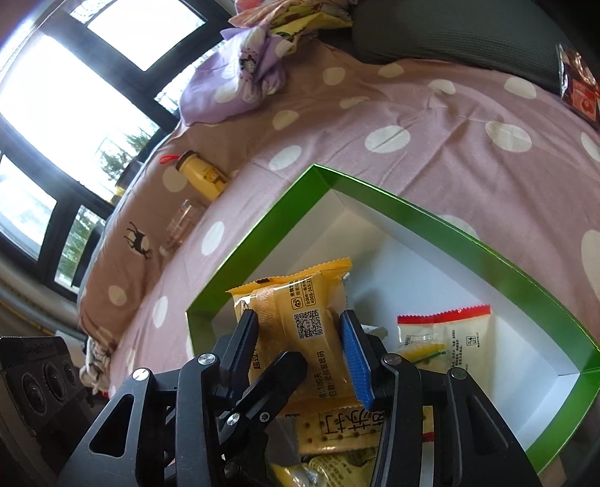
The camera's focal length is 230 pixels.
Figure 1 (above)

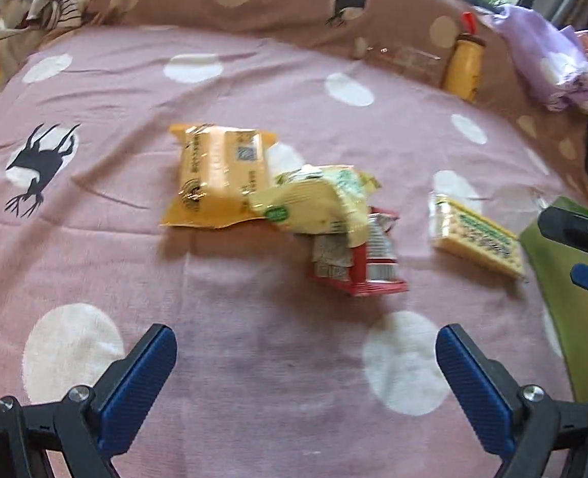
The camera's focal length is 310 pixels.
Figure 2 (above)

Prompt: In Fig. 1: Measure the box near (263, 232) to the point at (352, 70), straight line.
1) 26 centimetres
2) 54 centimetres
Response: 2

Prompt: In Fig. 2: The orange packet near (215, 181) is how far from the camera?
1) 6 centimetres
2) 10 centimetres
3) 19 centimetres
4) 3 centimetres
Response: 3

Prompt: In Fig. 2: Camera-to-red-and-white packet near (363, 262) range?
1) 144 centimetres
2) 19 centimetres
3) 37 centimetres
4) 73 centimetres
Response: 2

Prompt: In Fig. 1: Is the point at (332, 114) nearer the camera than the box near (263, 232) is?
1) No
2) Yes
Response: 1

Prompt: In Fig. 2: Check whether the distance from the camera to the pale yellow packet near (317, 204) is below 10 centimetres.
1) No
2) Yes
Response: 1

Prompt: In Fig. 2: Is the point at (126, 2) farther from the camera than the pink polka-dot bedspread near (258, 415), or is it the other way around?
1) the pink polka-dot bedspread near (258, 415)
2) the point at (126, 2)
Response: 2

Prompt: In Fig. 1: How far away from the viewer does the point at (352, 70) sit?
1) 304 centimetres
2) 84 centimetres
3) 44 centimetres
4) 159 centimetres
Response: 3

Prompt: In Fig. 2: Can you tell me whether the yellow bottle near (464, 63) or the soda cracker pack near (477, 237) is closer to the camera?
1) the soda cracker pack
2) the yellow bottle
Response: 1

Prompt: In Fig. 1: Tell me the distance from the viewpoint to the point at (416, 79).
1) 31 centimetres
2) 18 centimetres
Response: 1

